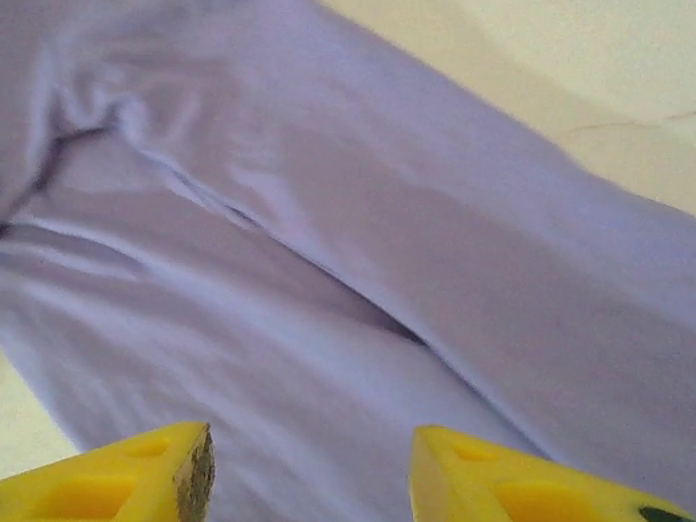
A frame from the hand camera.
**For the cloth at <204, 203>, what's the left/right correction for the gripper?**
52 mm left

